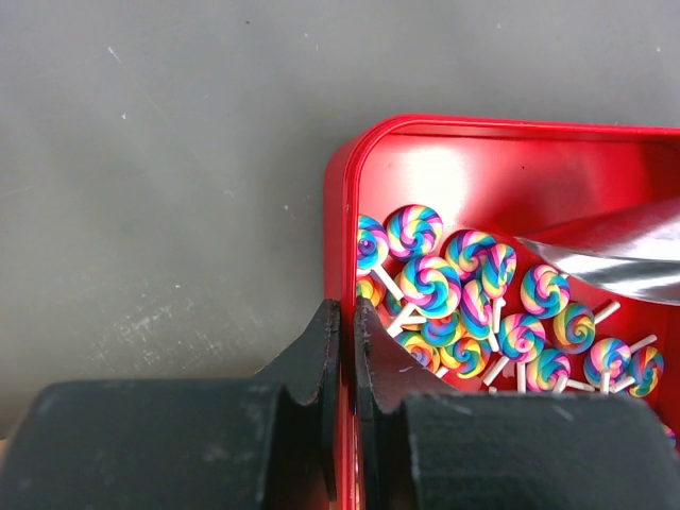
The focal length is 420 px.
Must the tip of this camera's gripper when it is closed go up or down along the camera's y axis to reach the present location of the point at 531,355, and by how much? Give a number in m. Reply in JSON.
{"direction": "down", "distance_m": 0.028}

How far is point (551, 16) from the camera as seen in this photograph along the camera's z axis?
180 mm

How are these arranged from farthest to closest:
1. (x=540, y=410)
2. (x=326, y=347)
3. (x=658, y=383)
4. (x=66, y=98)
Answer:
(x=658, y=383) > (x=66, y=98) > (x=326, y=347) > (x=540, y=410)

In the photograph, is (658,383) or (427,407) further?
(658,383)

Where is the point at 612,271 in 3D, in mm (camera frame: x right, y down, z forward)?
(105, 6, 161)

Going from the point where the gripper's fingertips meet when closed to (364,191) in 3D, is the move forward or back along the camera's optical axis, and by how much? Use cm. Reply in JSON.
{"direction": "forward", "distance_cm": 2.7}

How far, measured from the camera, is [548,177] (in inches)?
7.43

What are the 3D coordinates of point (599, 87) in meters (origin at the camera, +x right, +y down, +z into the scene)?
(0.117, -0.078, 0.189)

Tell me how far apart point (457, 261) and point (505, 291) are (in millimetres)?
25

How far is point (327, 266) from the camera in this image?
0.562 ft

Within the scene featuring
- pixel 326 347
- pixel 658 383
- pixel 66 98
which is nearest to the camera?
pixel 326 347

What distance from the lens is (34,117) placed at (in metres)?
0.157

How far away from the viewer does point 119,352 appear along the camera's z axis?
0.177 meters

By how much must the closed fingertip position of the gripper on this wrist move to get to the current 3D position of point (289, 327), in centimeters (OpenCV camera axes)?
(-2.6, 1.3, 3.7)

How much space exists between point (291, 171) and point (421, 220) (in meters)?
0.059

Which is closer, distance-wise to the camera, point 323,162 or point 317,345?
point 317,345

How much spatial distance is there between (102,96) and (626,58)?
22.7 centimetres

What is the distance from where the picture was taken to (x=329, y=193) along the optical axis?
0.520ft

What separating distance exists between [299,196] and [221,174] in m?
0.033

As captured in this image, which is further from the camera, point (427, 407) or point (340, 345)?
point (340, 345)

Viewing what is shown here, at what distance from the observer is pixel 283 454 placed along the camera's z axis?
39mm

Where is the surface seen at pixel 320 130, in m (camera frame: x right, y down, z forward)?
(-0.011, -0.053, 0.174)

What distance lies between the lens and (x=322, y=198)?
0.179m

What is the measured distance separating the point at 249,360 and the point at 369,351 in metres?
0.106

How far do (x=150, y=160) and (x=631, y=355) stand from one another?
9.75 inches

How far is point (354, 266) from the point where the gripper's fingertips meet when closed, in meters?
0.025

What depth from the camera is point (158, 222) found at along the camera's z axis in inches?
6.71
